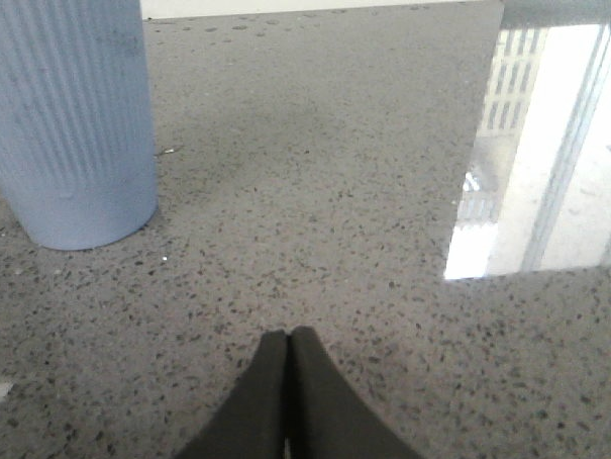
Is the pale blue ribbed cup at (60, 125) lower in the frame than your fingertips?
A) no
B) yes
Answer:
A)
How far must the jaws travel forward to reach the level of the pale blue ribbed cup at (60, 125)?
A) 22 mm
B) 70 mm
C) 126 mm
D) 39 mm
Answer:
B)
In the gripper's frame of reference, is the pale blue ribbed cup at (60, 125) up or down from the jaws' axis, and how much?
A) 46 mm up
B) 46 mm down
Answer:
A)
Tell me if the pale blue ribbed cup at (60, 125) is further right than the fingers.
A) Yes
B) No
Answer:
B)
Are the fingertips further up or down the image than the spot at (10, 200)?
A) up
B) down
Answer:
B)
